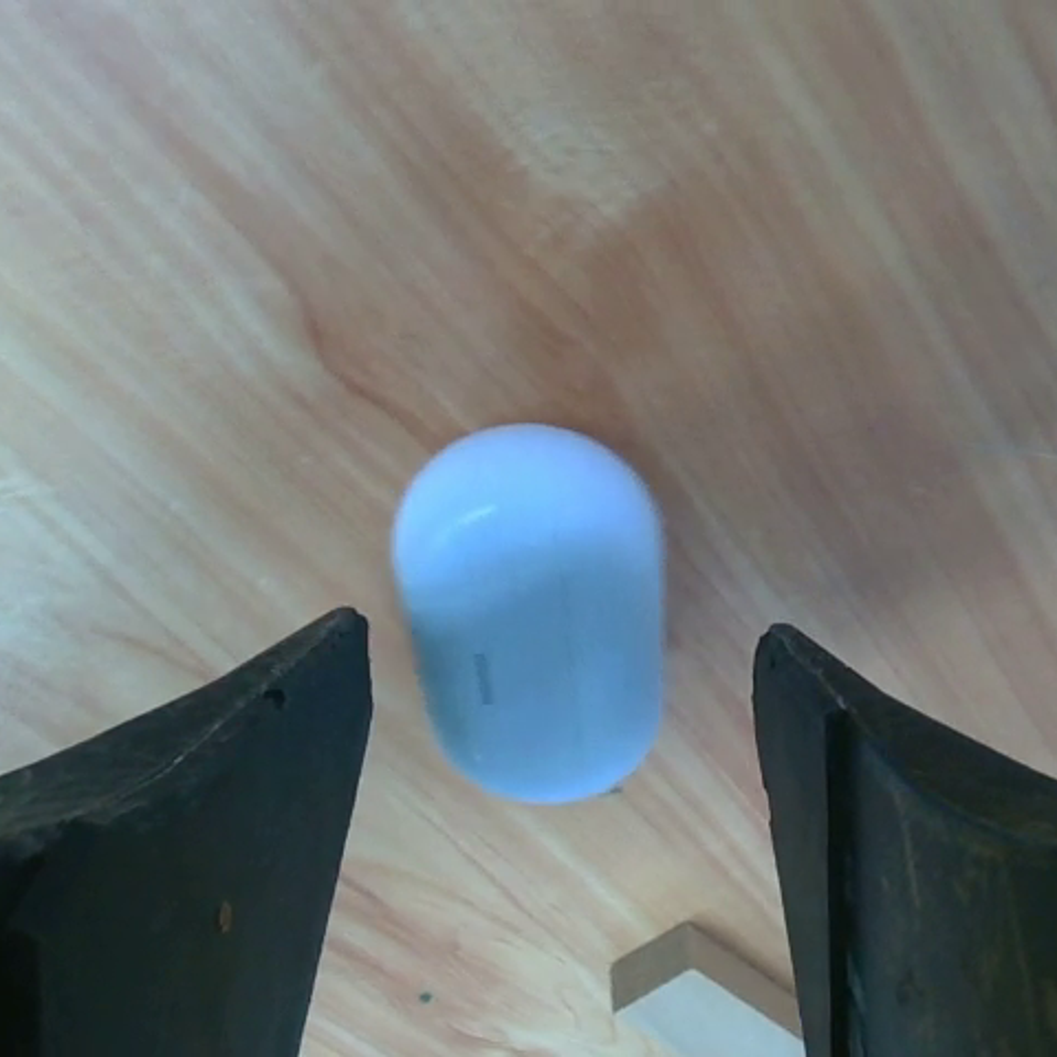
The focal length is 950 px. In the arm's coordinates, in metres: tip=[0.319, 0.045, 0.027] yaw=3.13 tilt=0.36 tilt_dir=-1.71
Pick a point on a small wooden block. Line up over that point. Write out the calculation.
Small wooden block: at (692, 996)
Spot straight below the gripper: (558, 637)
Error right in the image ≈ 0.025 m
Error up in the image ≈ -0.102 m
Image right, in the arm's axes = (cos(yaw), sin(yaw)) = (cos(3.13), sin(3.13)) = (-1.000, 0.012)
Image up, in the arm's axes = (-sin(yaw), cos(yaw)) = (-0.012, -1.000)
Move = error right × image right + error up × image up = 0.025 × (-1.000, 0.012) + (-0.102) × (-0.012, -1.000) = (-0.024, 0.102) m
Goal = tip + move = (0.319, 0.045) + (-0.024, 0.102) = (0.295, 0.147) m
Length of the move = √((-0.024)² + 0.102²) = 0.105 m
Lined up before moving (within 0.02 m)? 0.105 ≥ 0.02, so no
